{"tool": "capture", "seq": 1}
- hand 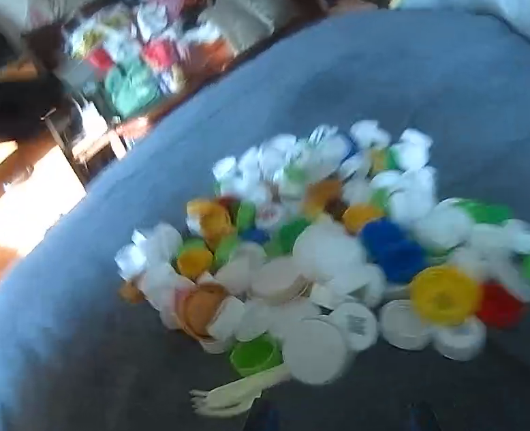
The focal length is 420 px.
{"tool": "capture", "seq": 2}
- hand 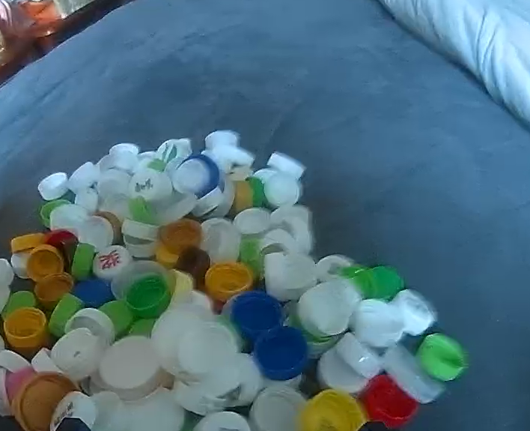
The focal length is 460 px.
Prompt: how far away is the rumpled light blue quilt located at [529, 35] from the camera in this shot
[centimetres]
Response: 56.1 centimetres

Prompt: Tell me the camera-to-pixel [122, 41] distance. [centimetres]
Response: 79.2 centimetres

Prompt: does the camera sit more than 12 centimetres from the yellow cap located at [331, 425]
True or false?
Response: True

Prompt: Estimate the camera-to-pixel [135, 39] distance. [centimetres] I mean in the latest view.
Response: 78.5 centimetres

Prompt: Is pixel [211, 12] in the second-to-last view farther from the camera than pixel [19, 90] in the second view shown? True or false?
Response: True

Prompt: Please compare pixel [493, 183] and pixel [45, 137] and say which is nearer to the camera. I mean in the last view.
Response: Pixel [493, 183]

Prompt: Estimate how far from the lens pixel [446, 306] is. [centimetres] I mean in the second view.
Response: 30.5 centimetres

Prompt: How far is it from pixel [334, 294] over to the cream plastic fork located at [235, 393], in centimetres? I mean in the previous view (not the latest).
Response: 8.5 centimetres

